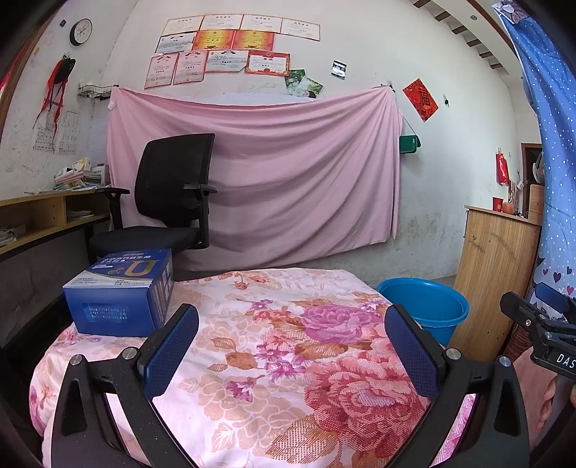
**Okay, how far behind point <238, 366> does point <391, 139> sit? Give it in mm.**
1050 mm

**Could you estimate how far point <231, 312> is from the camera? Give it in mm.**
307 mm

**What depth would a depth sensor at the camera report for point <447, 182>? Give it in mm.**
1514 mm

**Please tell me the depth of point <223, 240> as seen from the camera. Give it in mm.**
1177 mm

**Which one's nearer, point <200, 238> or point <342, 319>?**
point <342, 319>

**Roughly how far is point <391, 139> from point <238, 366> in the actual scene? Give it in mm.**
1517 mm

